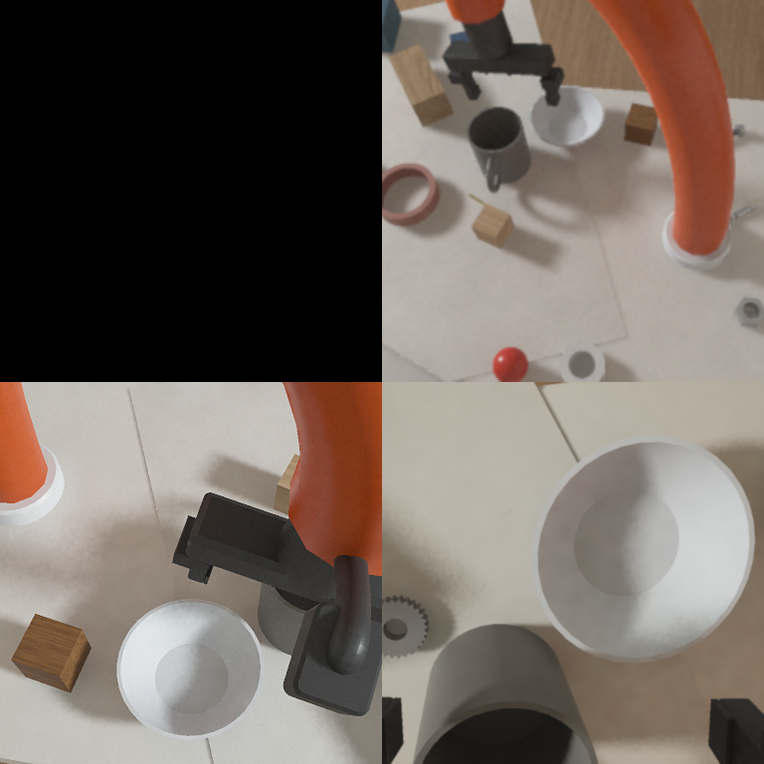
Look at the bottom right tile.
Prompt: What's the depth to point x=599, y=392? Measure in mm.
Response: Looks like 239 millimetres.

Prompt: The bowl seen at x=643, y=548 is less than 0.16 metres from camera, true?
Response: no

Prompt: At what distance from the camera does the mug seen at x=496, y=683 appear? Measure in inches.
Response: Approximately 7.6 inches.

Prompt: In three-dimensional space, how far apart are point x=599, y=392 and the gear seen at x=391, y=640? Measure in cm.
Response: Estimated: 16.8 centimetres.

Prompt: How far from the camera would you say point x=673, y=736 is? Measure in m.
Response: 0.302 metres or so.

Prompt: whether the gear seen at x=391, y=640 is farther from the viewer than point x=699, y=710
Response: no

